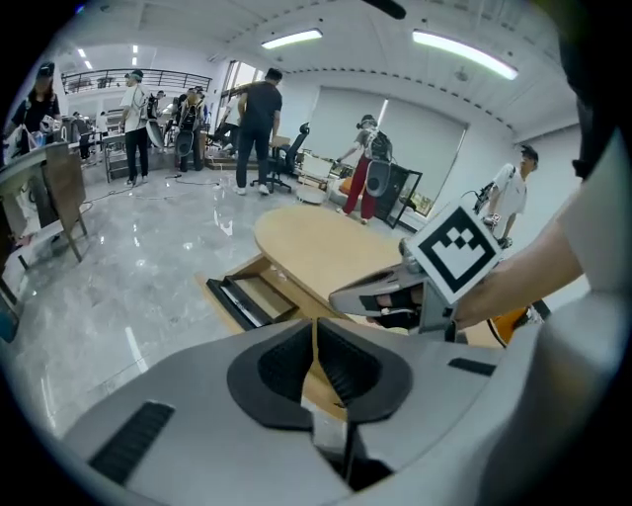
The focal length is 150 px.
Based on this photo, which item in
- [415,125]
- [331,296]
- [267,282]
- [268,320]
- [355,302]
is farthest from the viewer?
[415,125]

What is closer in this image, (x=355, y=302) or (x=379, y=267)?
(x=355, y=302)

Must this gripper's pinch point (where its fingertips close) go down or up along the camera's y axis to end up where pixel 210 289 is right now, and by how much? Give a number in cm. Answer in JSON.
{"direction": "down", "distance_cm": 2.8}

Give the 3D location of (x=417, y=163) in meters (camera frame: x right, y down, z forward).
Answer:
(2.128, -1.711, 2.442)

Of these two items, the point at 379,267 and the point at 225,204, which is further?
the point at 225,204

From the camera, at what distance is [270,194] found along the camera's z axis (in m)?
2.081

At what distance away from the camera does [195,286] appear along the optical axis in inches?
25.12

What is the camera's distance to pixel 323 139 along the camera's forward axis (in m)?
3.190

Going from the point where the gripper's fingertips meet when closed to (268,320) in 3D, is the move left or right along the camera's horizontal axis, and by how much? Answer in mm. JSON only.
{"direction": "left", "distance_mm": 90}

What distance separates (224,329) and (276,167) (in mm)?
2128

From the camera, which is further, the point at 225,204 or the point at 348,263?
the point at 225,204

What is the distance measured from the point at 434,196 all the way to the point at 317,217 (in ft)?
10.744

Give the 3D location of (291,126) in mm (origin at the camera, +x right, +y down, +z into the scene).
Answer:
(-561, -3210, 3283)

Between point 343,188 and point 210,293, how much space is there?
290.5cm

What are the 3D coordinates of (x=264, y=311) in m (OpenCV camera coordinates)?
(-0.092, 0.122, 0.260)

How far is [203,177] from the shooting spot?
6.536 ft

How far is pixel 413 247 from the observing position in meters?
0.110

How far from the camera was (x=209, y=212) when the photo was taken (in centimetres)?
121.6

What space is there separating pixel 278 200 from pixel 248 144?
0.810 meters

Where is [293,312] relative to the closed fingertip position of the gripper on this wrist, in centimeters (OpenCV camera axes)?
(-5.4, 10.2, 22.4)

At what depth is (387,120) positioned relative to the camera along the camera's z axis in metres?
2.371

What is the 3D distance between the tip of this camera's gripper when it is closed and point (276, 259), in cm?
23.2

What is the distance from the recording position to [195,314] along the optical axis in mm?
530

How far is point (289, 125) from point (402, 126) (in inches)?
108.76

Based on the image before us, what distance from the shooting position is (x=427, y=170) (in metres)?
2.389

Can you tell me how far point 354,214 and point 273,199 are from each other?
1.293m

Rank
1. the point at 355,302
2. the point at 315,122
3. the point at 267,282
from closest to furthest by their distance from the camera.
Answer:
the point at 355,302 < the point at 267,282 < the point at 315,122
